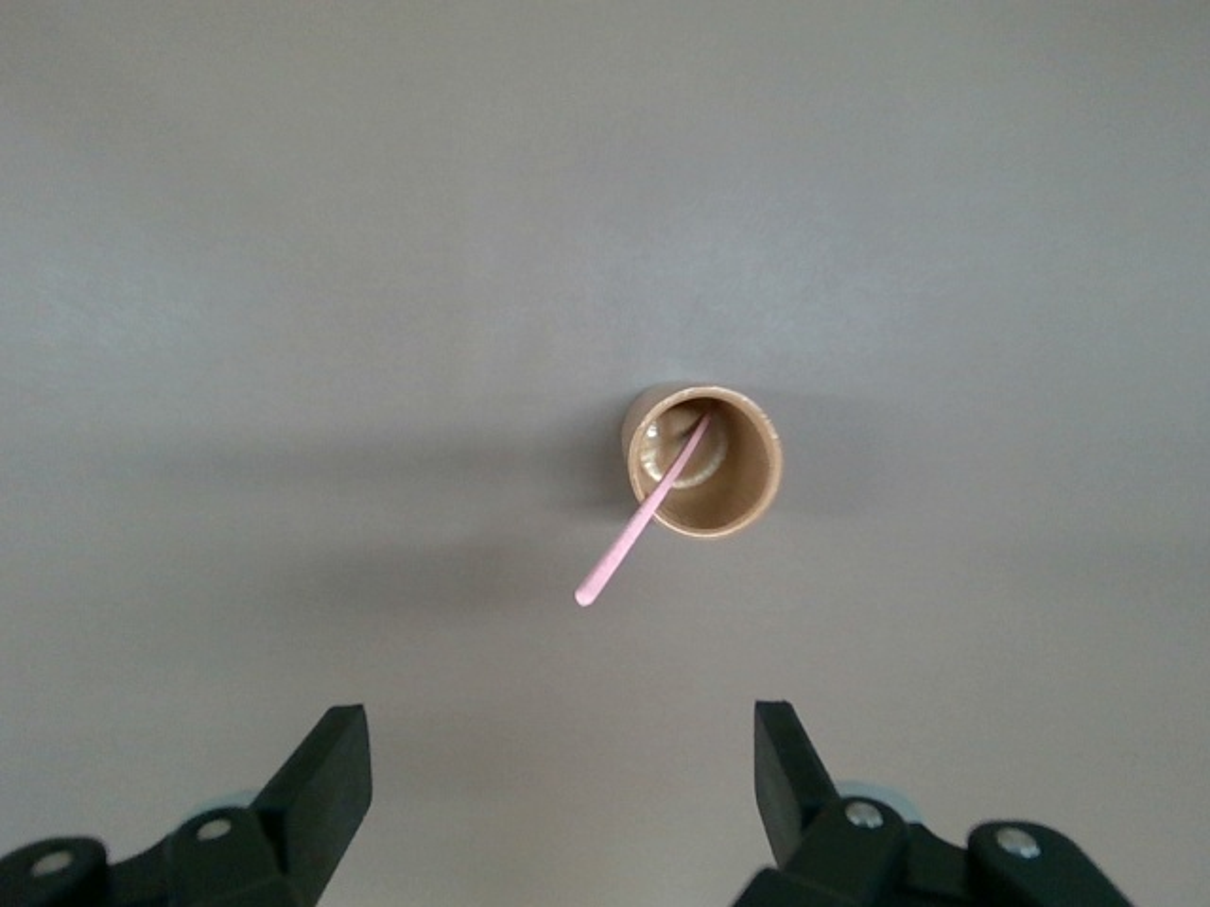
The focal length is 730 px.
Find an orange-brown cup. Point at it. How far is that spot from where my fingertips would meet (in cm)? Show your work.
Where the fingertips would meet: pixel (561, 722), depth ≈ 16.4 cm
Orange-brown cup: pixel (725, 490), depth ≈ 45.1 cm
Ahead = object depth - fingertip depth = 45.1 - 16.4 = 28.7 cm
Right of the fingertips ≈ 8.2 cm
Down from the fingertips ≈ -3.9 cm
Straight-line distance = √(ahead² + right² + down²) = √(28.7² + 8.2² + (-3.9)²) = 30.1 cm
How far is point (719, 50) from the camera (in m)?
0.472
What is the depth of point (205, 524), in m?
0.516
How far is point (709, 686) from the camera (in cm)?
53.0
